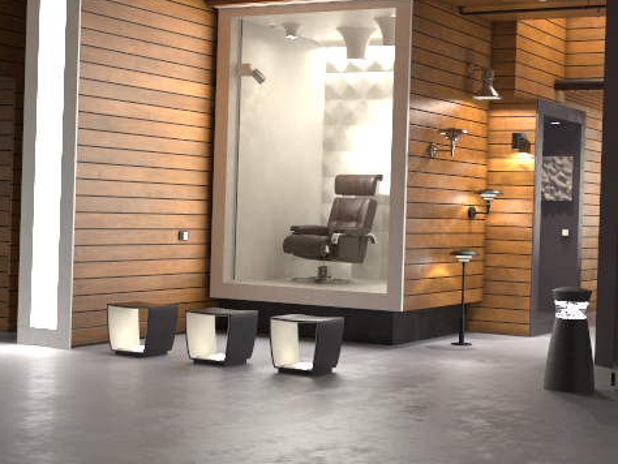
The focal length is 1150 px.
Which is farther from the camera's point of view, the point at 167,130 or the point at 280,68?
the point at 280,68

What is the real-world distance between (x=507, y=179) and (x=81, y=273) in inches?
164

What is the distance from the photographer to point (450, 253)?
10218 mm

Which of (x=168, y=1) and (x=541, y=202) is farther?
(x=541, y=202)

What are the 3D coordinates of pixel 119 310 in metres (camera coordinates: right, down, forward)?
(-1.47, 0.61, 9.22)

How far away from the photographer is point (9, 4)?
34.0 feet

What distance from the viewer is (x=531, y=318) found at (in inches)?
433

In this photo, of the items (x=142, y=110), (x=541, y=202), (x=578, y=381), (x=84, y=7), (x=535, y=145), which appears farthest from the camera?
(x=541, y=202)

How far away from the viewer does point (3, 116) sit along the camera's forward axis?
34.5ft

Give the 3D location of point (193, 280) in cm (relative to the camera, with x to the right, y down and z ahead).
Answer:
(-104, 45, 1075)

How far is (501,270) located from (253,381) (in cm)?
404

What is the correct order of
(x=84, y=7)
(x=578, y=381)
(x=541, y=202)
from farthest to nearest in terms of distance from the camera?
(x=541, y=202), (x=84, y=7), (x=578, y=381)

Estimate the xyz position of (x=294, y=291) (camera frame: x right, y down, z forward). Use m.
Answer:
(-0.13, 0.53, 10.39)

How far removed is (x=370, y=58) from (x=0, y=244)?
407 cm

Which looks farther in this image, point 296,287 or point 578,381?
point 296,287

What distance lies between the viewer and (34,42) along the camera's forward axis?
9646 millimetres

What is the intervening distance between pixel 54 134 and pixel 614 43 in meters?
4.55

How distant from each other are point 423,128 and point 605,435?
4.46 m

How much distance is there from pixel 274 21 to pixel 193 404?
5.00 meters

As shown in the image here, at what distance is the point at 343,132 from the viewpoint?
39.6 ft

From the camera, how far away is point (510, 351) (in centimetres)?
985

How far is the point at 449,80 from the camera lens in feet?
34.3

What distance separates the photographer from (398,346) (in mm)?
10069
